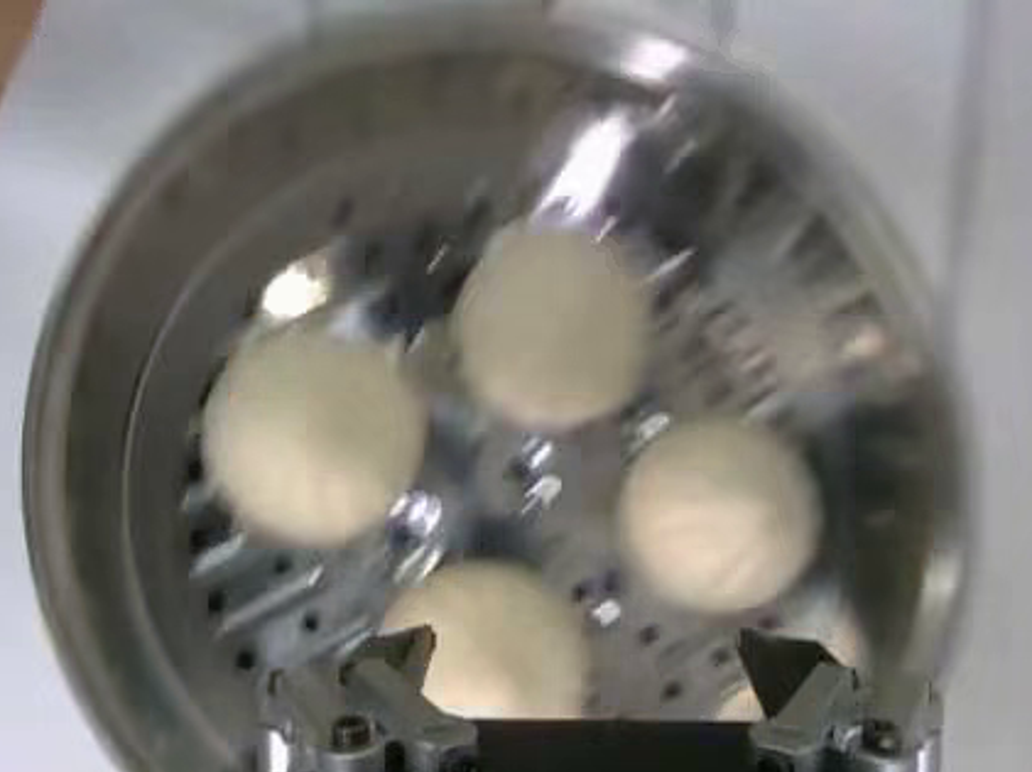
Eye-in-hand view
Question: is the baozi over 9 centimeters wide
Answer: nope

Question: which is nearer, the baozi or the steamer
Answer: the steamer

Question: How far does the steamer located at (101, 439) sit from the baozi located at (555, 324)?
Answer: 15.5 centimeters

